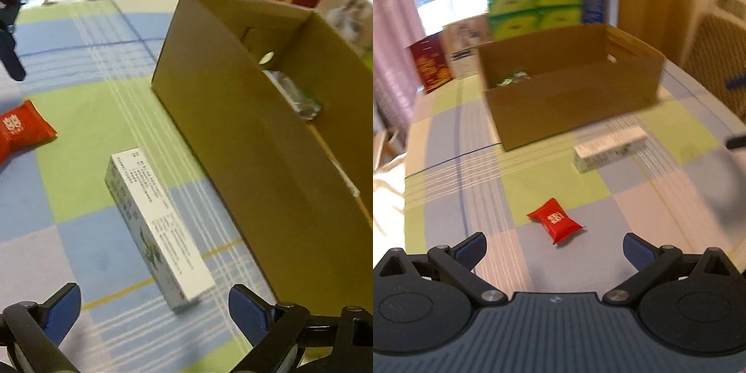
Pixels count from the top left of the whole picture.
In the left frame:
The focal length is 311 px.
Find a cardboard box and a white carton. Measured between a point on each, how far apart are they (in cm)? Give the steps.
Cardboard box: pixel (291, 177), depth ~ 19.5 cm
White carton: pixel (157, 228), depth ~ 20.7 cm
Offset across the image ~ 9.8 cm
Depth offset = 20.7 - 19.5 = 1.2 cm
Straight-line distance = sqrt(offset across the image**2 + depth offset**2) = sqrt(9.8**2 + 1.2**2) = 9.9 cm
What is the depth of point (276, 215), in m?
0.222
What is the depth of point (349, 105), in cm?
31.0
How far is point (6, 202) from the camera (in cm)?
22.0
